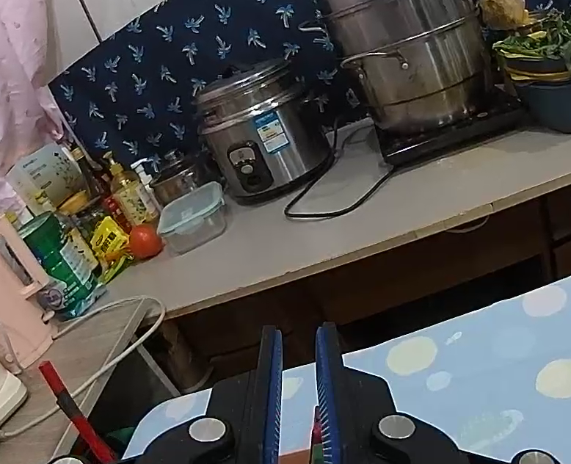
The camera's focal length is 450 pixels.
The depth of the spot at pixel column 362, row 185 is 817 mm.
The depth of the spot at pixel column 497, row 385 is 361 mm.
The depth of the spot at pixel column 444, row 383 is 396 mm.
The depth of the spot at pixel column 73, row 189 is 1185 mm.
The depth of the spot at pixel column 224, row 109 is 893 mm.
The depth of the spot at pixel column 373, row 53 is 718 mm.
